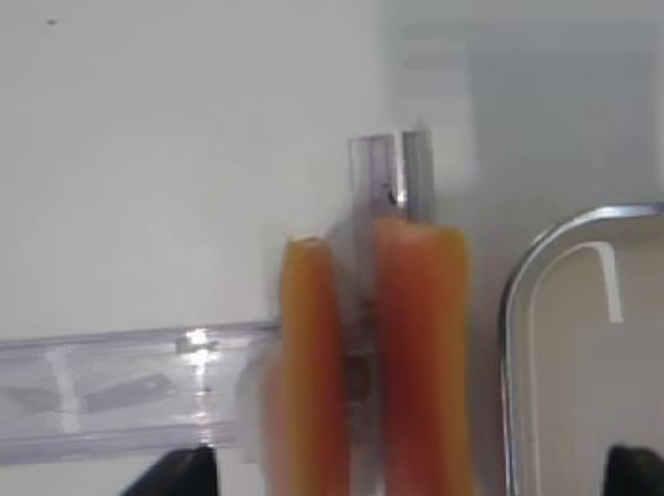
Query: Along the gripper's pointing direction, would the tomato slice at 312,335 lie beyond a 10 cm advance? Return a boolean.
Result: false
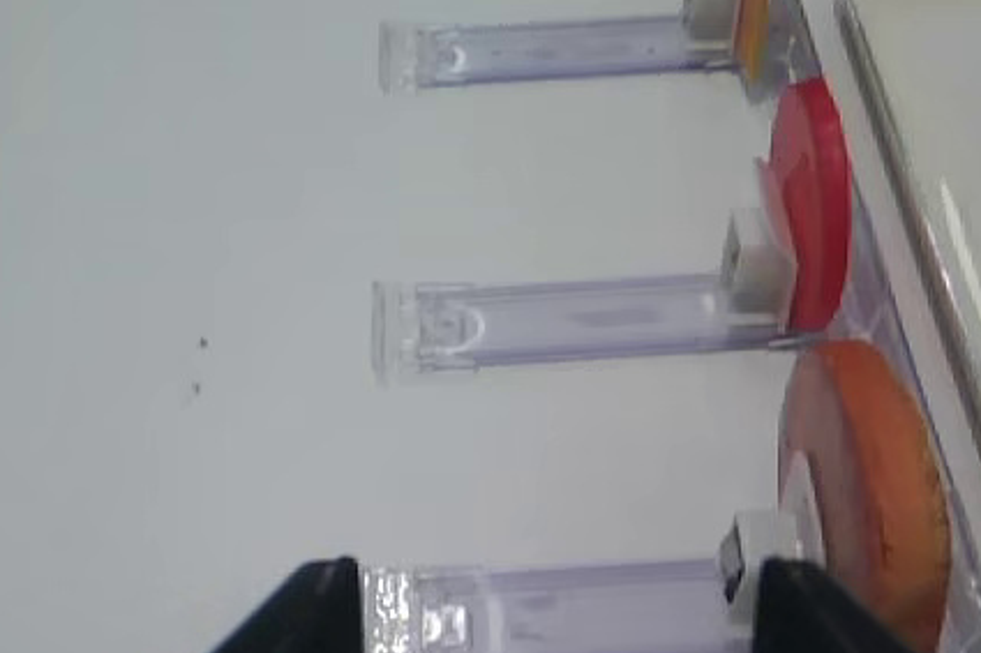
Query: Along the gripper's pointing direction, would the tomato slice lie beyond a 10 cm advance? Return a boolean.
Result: true
